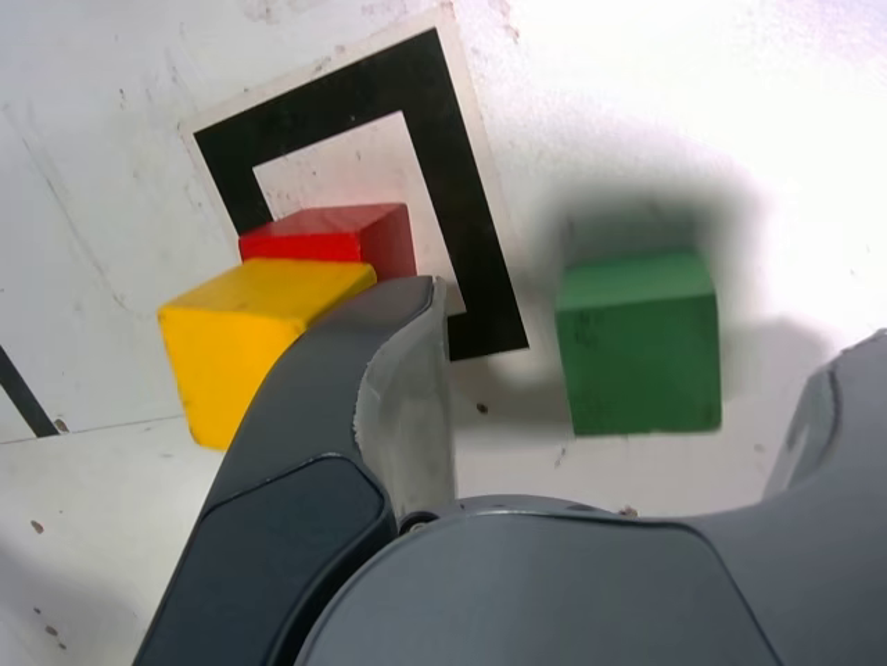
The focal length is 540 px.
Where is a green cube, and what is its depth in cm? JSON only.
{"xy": [639, 339], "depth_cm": 13.8}
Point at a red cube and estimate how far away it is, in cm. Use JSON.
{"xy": [338, 239], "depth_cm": 15.2}
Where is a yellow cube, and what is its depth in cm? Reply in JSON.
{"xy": [251, 333], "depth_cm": 12.3}
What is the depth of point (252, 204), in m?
0.20
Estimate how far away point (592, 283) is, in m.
0.15
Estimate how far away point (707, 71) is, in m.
0.14
